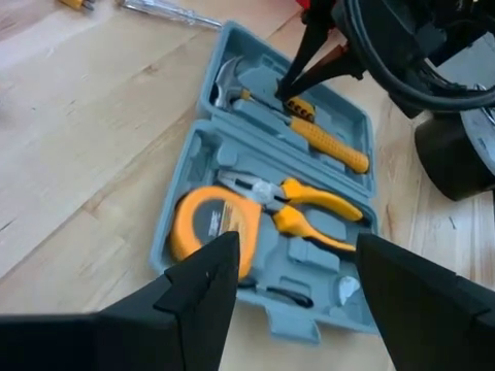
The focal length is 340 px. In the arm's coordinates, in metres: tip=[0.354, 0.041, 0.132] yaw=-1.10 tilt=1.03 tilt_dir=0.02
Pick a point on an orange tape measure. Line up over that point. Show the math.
Orange tape measure: at (205, 222)
Where the gripper would land: (159, 311)
Gap right in the image: about 0.012 m
Gap up in the image: about 0.055 m
Image right, in the arm's axes = (cos(yaw), sin(yaw)) = (cos(-1.10), sin(-1.10)) = (0.454, -0.891)
Image up, in the arm's axes = (-sin(yaw), cos(yaw)) = (0.891, 0.454)
Move = gap right * image right + gap up * image up = 0.012 * (0.454, -0.891) + 0.055 * (0.891, 0.454) = (0.054, 0.014) m
Target = tip + move = (0.354, 0.041) + (0.054, 0.014) = (0.408, 0.055) m
Length of the move = sqrt(0.054^2 + 0.014^2) = 0.056 m
Lined up to begin with (within 0.02 m)? 0.056 >= 0.02, so no
